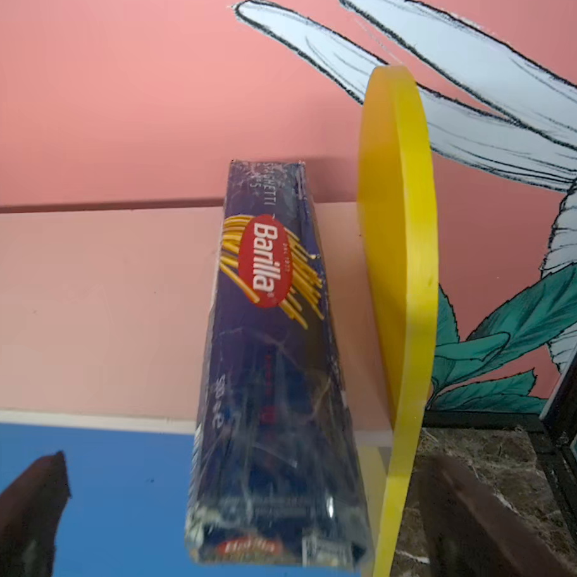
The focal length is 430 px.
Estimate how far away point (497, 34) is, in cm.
38.9
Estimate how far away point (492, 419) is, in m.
0.634
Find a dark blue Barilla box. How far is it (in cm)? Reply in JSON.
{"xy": [267, 338], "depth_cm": 20.7}
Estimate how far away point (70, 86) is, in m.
0.464
